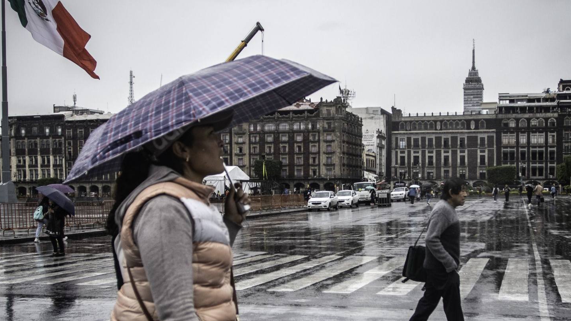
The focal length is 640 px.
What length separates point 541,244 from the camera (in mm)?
17343

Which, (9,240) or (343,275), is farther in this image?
(9,240)

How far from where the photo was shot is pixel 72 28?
48.0 ft

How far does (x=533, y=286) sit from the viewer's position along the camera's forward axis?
992 centimetres

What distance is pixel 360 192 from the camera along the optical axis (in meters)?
58.8

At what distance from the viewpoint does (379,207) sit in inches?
1944

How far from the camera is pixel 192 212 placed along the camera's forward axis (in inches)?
88.7

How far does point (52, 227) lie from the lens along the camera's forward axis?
53.3ft

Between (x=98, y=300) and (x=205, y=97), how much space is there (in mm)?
7476

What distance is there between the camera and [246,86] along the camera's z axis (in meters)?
2.52

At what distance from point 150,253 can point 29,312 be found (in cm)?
705

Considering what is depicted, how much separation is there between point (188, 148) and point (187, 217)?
1.28ft

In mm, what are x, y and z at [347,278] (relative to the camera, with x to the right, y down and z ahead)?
(1081, 2052, 11034)

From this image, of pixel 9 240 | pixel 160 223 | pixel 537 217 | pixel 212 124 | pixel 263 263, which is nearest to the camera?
pixel 160 223

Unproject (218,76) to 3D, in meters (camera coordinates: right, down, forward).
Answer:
(-0.27, -0.34, 2.60)

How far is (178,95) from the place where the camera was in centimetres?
248

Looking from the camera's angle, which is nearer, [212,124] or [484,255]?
[212,124]

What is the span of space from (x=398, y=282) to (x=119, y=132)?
8.63m

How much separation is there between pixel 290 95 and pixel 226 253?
1172mm

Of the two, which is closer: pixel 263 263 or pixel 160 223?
pixel 160 223

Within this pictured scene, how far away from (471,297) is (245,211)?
695 cm

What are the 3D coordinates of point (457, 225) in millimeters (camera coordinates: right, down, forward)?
(1757, 663, 6448)

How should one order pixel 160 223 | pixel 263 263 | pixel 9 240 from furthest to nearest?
1. pixel 9 240
2. pixel 263 263
3. pixel 160 223
